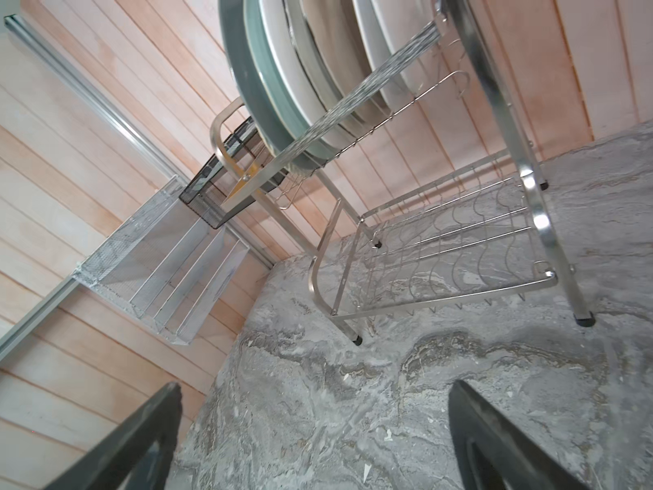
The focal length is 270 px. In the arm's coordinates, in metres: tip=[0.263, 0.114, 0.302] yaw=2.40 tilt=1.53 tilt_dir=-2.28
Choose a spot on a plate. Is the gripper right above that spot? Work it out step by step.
Plate: at (336, 138)
Where the gripper would land: below the image
Error right in the image: about 0.037 m
Error up in the image: about 0.257 m
Image right, in the arm's axes = (cos(yaw), sin(yaw)) = (cos(2.40), sin(2.40)) = (-0.737, 0.675)
Image up, in the arm's axes = (-sin(yaw), cos(yaw)) = (-0.675, -0.737)
Move = error right * image right + error up * image up = 0.037 * (-0.737, 0.675) + 0.257 * (-0.675, -0.737) = (-0.201, -0.164) m
Goal = tip + move = (0.263, 0.114) + (-0.201, -0.164) = (0.062, -0.050) m
Length of the move = sqrt((-0.201)^2 + (-0.164)^2) = 0.259 m
Lined up (within 0.02 m)? 0.259 >= 0.02, so no
